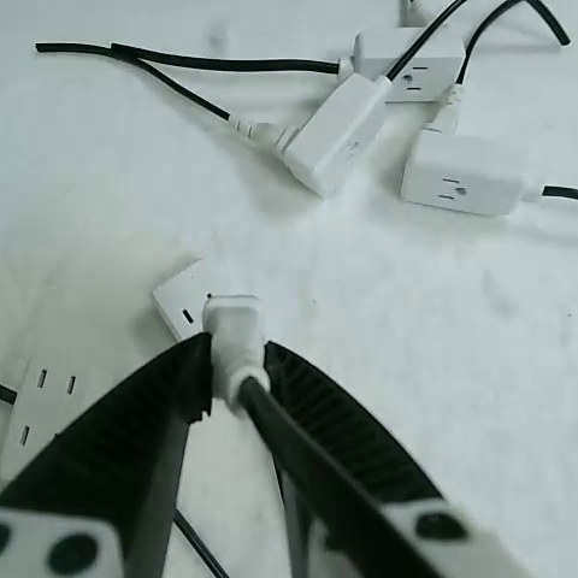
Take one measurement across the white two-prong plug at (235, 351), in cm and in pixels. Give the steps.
Actual size ≈ 1.2 cm
Endpoints: (212, 354), (264, 349)
Apparent size = √((264 - 212)² + (354 - 349)²) = 52 px
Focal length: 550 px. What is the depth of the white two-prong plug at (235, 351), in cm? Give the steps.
Distance = focal length × actual size / apparent size = 550 × 1.2 / 52 = 12.7 cm
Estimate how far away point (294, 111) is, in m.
0.281
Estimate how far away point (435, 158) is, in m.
0.230
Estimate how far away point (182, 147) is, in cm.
27.8
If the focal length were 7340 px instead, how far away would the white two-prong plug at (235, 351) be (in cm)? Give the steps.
Distance = focal length × actual size / apparent size = 7340 × 1.2 / 52 = 169.4 cm
